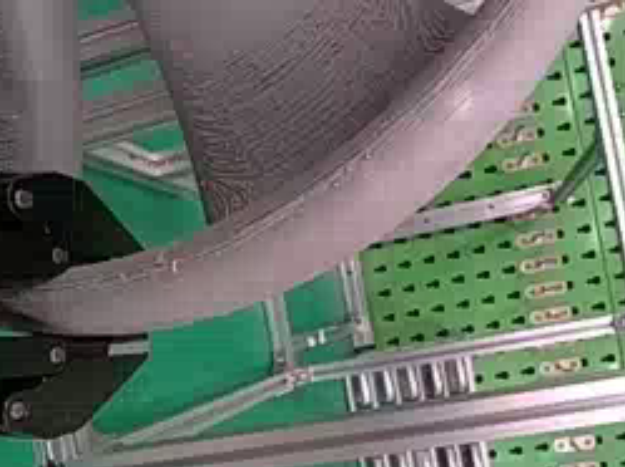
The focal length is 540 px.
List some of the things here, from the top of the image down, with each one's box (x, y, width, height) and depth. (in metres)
1. aluminum profile frame: [80, 8, 68, 67]; 0.292 m
2. green perforated metal panel: [361, 60, 251, 289]; 1.057 m
3. green perforated metal panel: [474, 336, 148, 56]; 1.050 m

